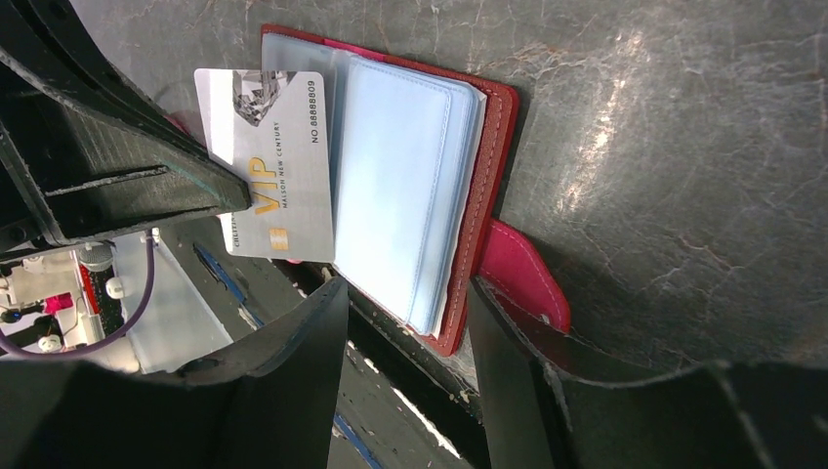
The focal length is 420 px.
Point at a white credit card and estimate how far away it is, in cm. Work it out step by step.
Location: (263, 106)
Endpoints: (258, 70), (271, 258)
Size in pixels = √((271 − 258)² + (258 − 70)²) = 188 px
Physical size ≈ 8.4 cm
Depth = focal length × physical size ÷ size in pixels = 420 × 8.4 ÷ 188 = 18.8 cm
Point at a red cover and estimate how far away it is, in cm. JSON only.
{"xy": [501, 105], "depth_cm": 12.4}
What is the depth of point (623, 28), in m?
0.101
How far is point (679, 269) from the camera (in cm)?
10.4
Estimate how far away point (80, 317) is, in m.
1.188
